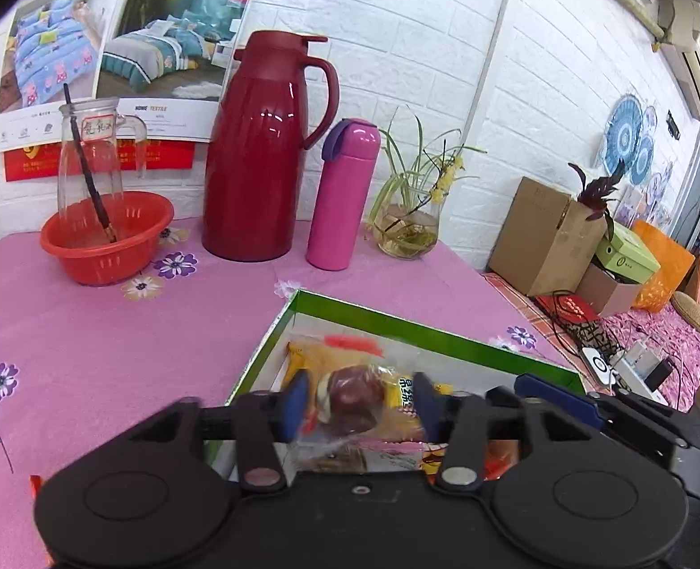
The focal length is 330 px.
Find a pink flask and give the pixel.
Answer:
(342, 194)

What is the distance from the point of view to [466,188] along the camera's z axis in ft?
2.127

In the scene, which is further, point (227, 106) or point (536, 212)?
point (536, 212)

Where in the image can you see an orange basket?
(106, 241)

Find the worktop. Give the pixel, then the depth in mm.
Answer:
(128, 344), 258 mm

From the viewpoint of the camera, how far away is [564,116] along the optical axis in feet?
2.006

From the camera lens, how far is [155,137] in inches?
14.82

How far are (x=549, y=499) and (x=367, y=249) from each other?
493 mm

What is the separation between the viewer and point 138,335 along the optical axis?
10.68 inches

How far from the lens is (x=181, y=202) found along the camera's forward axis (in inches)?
18.15

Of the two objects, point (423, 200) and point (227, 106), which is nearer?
point (227, 106)

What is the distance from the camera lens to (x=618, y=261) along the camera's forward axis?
2.242 feet

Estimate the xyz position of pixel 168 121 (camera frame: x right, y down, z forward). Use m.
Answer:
(-0.251, -0.227, 0.372)

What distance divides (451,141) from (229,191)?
418 millimetres

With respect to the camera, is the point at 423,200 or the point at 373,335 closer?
the point at 373,335

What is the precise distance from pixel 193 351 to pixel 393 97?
47.9 cm

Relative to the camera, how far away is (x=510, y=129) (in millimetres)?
594

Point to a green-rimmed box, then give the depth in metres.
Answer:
(436, 335), 0.263 metres

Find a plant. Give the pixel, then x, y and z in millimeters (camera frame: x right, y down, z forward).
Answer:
[409, 227], at (93, -89, 511)

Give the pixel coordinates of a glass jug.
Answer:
(91, 160)

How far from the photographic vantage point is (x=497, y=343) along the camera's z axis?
0.388 metres

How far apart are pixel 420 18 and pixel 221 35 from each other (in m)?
0.316

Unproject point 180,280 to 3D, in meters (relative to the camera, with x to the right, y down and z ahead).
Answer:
(-0.199, -0.007, 0.357)
